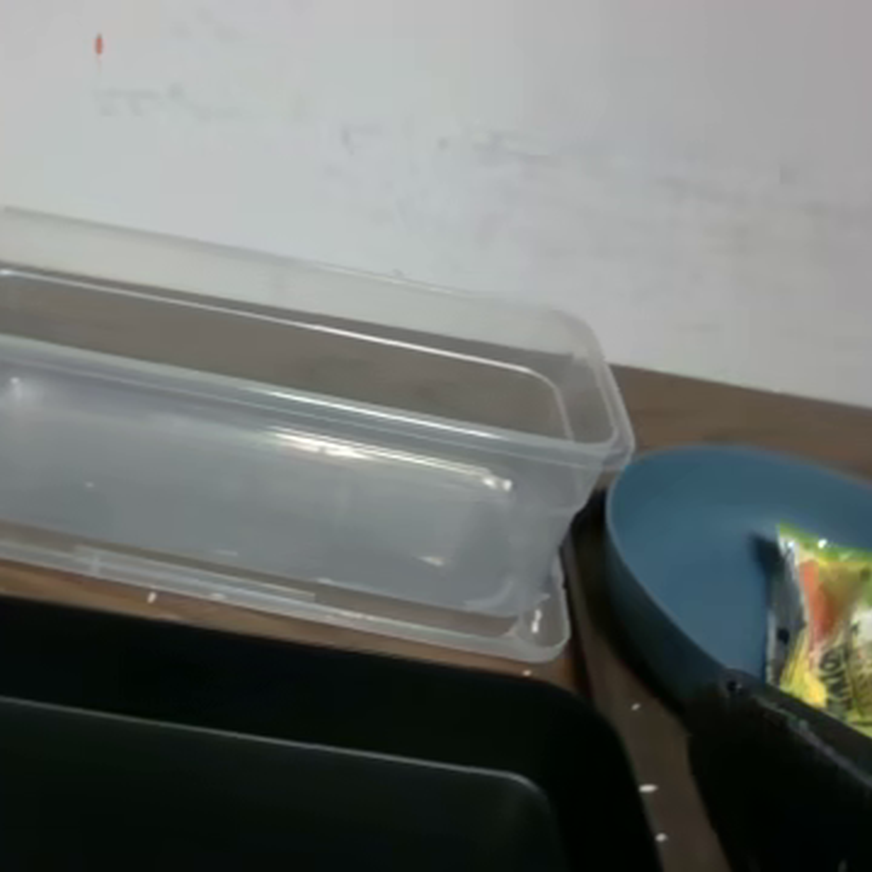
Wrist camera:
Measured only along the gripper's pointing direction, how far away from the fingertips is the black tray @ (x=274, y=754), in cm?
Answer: Around 12.5 cm to go.
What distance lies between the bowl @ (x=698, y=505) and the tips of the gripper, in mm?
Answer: The bowl @ (x=698, y=505) is 369 mm away.
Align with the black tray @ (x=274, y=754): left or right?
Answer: The black tray @ (x=274, y=754)? left.
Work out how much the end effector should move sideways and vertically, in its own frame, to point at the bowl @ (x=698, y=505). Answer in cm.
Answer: It's 19.7 cm right and 13.9 cm down in the gripper's frame.
